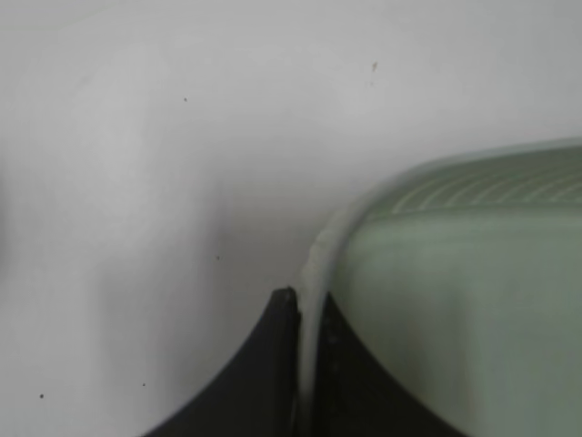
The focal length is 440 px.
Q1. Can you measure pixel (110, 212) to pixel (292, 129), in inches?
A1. ~3.5 in

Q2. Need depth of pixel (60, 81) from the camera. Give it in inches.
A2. ~7.5 in

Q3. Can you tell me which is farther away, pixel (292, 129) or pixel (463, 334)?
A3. Pixel (292, 129)

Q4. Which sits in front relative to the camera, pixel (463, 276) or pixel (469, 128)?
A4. Pixel (463, 276)

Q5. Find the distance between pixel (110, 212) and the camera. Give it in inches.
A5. ~7.7 in

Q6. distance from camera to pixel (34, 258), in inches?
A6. ~7.6 in

